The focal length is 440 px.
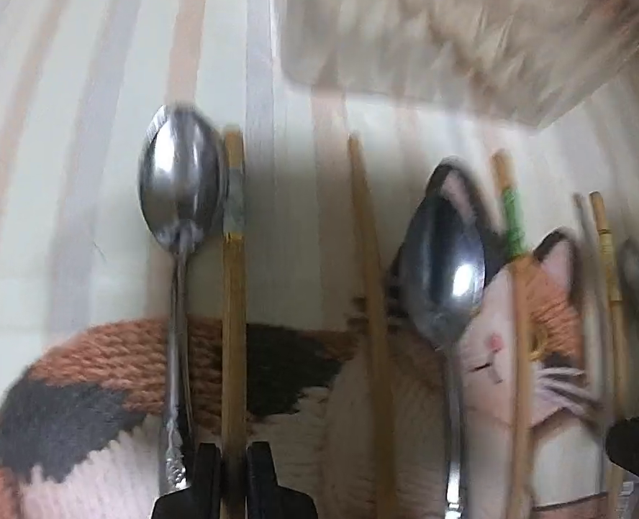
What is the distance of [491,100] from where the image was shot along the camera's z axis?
0.204 m

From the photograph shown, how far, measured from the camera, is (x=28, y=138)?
0.556 ft

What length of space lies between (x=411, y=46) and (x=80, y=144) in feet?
0.491

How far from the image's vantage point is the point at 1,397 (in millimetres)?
133

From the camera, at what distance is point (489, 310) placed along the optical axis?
0.188 metres

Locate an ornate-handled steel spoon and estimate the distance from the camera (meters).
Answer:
(181,255), 0.152 meters

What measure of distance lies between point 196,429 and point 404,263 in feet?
0.316

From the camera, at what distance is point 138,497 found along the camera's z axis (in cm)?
13.5

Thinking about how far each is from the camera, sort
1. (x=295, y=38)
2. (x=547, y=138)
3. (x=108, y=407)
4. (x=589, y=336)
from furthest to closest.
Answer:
(x=547, y=138), (x=589, y=336), (x=295, y=38), (x=108, y=407)

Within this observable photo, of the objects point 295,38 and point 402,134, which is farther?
point 402,134

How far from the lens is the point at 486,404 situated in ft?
0.577

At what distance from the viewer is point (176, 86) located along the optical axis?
0.192 metres

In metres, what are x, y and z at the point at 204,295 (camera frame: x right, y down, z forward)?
(-0.042, 0.013, 0.156)

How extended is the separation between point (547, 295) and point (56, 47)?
0.924 feet

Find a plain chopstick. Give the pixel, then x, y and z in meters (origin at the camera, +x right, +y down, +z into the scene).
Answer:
[370,313], at (0.021, 0.021, 0.175)

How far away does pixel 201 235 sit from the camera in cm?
15.4

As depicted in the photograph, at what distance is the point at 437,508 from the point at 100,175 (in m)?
0.199

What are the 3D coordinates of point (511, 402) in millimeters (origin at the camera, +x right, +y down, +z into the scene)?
(89, 59, 179)

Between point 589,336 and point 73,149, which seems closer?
point 73,149

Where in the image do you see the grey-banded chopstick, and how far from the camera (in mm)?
(232,356), 136 mm
